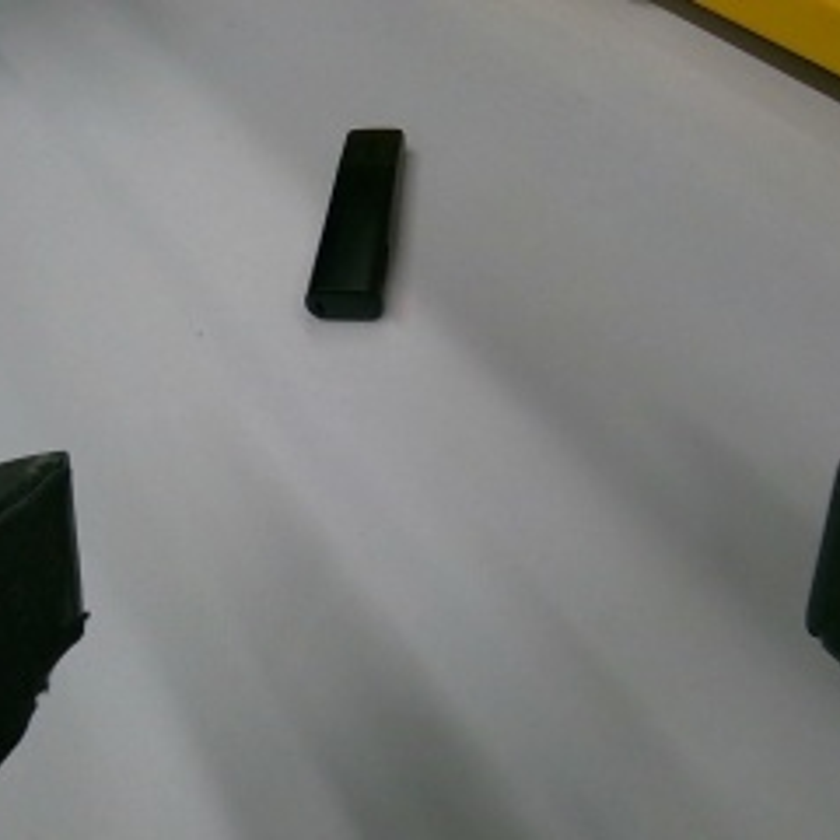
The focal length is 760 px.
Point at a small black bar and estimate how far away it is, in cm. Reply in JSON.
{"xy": [344, 295], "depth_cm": 17.9}
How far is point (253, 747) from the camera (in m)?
0.14
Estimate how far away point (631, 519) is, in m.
0.15
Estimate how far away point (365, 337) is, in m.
0.18
